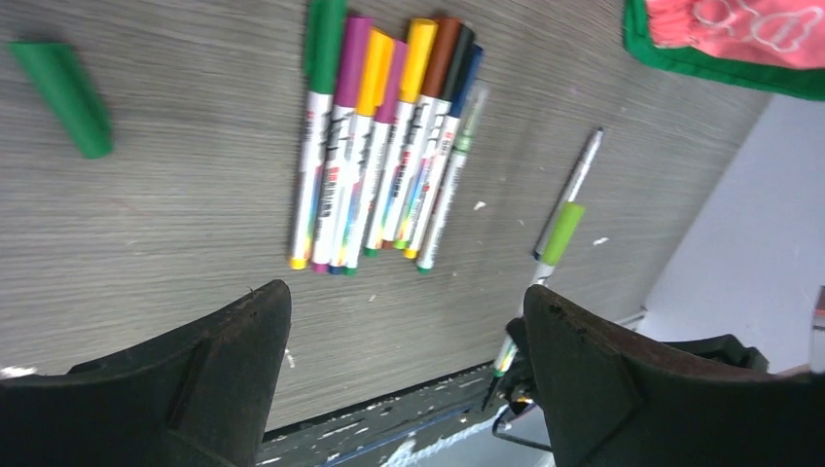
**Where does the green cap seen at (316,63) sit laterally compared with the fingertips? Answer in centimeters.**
4.1 to the left

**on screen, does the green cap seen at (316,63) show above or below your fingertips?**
above

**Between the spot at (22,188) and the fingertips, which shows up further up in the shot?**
the spot at (22,188)

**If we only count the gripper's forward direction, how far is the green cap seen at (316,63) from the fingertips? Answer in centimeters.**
10.1

